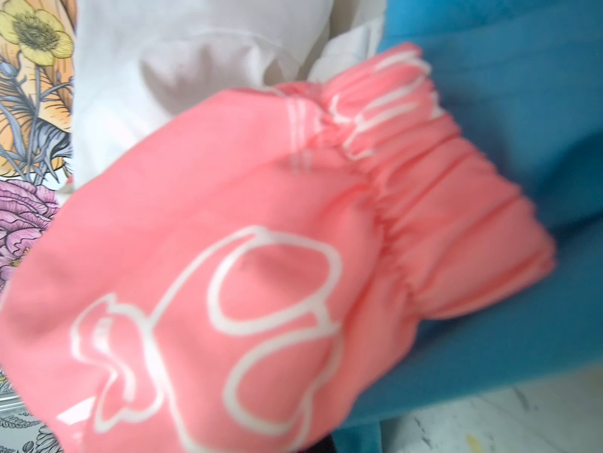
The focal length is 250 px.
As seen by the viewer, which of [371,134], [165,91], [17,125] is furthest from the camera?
[17,125]

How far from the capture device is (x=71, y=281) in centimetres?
8.8

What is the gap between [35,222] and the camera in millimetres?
419

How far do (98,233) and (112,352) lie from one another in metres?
0.045

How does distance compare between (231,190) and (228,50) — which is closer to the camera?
(231,190)

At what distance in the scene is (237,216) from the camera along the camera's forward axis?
0.067 m

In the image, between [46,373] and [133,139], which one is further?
[133,139]

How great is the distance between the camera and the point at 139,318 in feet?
0.217

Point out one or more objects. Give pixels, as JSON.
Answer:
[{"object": "turquoise fabric", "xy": [567, 117]}]

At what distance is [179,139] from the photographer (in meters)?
0.085

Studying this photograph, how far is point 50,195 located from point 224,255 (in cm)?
51.9

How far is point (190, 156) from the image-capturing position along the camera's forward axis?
8.2 centimetres

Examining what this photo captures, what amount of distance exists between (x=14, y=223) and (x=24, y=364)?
507 millimetres

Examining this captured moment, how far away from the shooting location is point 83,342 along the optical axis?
73 millimetres

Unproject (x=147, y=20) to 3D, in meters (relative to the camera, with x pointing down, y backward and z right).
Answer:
(-0.088, -0.119, -0.070)

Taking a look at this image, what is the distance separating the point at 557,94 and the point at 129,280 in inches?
4.90

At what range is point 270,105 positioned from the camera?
0.075m

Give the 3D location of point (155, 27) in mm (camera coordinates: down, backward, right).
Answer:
(-83, -117, -66)
